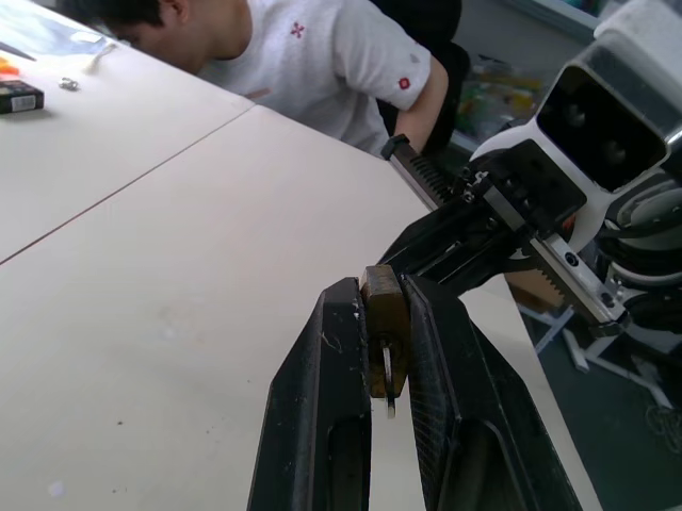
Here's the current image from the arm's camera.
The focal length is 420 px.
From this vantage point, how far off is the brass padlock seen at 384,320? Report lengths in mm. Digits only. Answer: 88
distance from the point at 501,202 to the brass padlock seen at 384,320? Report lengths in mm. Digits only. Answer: 88
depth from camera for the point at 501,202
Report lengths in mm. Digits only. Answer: 153
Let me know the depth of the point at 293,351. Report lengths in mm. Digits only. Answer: 74
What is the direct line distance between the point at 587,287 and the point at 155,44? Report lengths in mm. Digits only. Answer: 743
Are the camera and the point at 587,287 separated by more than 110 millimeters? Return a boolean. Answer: true
